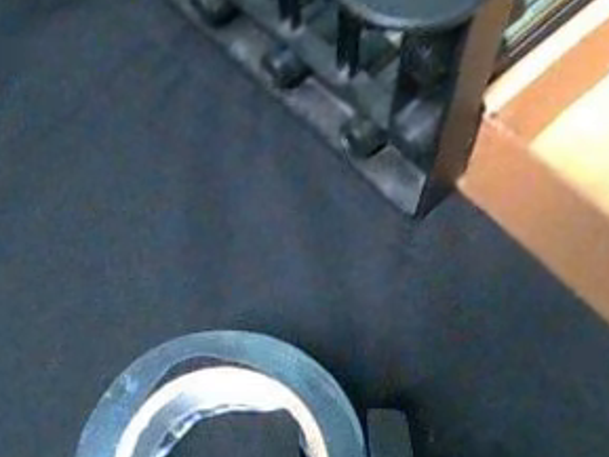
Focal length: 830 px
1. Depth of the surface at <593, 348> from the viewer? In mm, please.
Estimated at 206 mm.
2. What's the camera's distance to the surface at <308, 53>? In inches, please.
Roughly 8.8 in from the viewpoint.
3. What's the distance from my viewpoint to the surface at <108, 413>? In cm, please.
It's 18.1 cm away.
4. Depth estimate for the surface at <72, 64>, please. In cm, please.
25.0 cm.
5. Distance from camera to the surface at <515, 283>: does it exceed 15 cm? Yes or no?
Yes
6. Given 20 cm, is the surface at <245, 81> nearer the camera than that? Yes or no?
No
